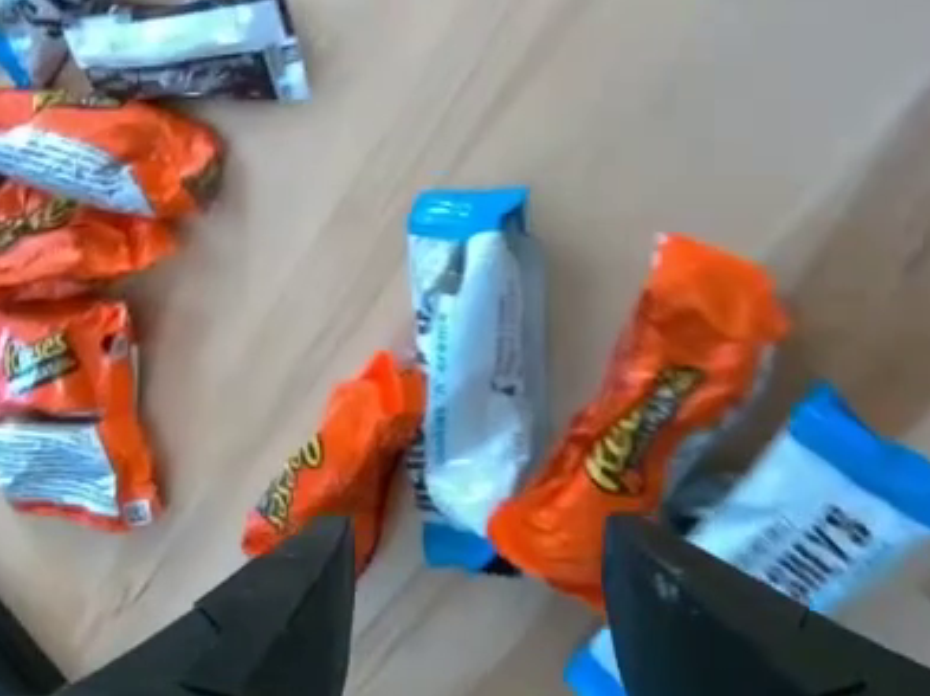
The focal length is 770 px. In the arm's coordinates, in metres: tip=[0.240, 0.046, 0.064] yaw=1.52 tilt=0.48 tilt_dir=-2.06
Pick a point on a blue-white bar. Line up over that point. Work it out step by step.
Blue-white bar: pixel (472, 365)
Going straight down, the gripper lands at: (581, 471)
Gap right in the image ≈ -0.026 m
Gap up in the image ≈ 0.021 m
Image right, in the arm's axes = (cos(yaw), sin(yaw)) = (cos(1.52), sin(1.52)) = (0.051, 0.999)
Image up, in the arm's axes = (-sin(yaw), cos(yaw)) = (-0.999, 0.051)
Move = gap right × image right + gap up × image up = -0.026 × (0.051, 0.999) + 0.021 × (-0.999, 0.051) = (-0.022, -0.025) m
New position = tip + move = (0.240, 0.046) + (-0.022, -0.025) = (0.218, 0.021) m
Distance to move = √((-0.022)² + (-0.025)²) = 0.033 m
Already lined up (within 0.02 m)? 0.033 ≥ 0.02, so no
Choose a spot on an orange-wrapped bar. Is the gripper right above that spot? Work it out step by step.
Orange-wrapped bar: pixel (625, 436)
Going straight down, the gripper lands at: (581, 471)
Gap right in the image ≈ 0.009 m
Gap up in the image ≈ 0.007 m
Image right, in the arm's axes = (cos(yaw), sin(yaw)) = (cos(1.52), sin(1.52)) = (0.051, 0.999)
Image up, in the arm's axes = (-sin(yaw), cos(yaw)) = (-0.999, 0.051)
Move = gap right × image right + gap up × image up = 0.009 × (0.051, 0.999) + 0.007 × (-0.999, 0.051) = (-0.007, 0.009) m
New position = tip + move = (0.240, 0.046) + (-0.007, 0.009) = (0.233, 0.055) m
Distance to move = √((-0.007)² + 0.009²) = 0.011 m
Lined up (within 0.02 m)? 0.011 < 0.02, so yes
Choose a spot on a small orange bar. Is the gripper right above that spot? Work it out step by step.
Small orange bar: pixel (330, 460)
Going straight down, the gripper lands at: (581, 471)
Gap right in the image ≈ -0.057 m
Gap up in the image ≈ -0.001 m
Image right, in the arm's axes = (cos(yaw), sin(yaw)) = (cos(1.52), sin(1.52)) = (0.051, 0.999)
Image up, in the arm's axes = (-sin(yaw), cos(yaw)) = (-0.999, 0.051)
Move = gap right × image right + gap up × image up = -0.057 × (0.051, 0.999) + (-0.001) × (-0.999, 0.051) = (-0.002, -0.057) m
New position = tip + move = (0.240, 0.046) + (-0.002, -0.057) = (0.238, -0.011) m
Distance to move = √((-0.002)² + (-0.057)²) = 0.057 m
Lined up (within 0.02 m)? 0.057 ≥ 0.02, so no
